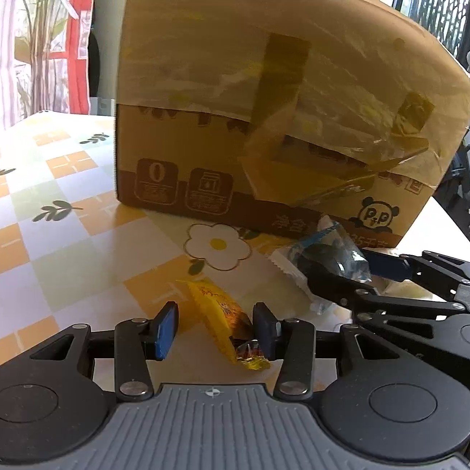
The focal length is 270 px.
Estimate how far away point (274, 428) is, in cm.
4.7
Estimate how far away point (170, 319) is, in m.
0.126
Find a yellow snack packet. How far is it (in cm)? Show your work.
Position in the image: (229, 325)
Edge pixels: (210, 333), (246, 315)
Size in pixels = √((246 − 210)² + (333 − 315)²) = 40 px
Real size ≈ 2.2 cm
Depth = focal length × real size / size in pixels = 270 × 2.2 / 40 = 14.8 cm
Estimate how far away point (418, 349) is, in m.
0.087
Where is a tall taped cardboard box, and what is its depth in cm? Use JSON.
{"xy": [265, 115], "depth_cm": 17.1}
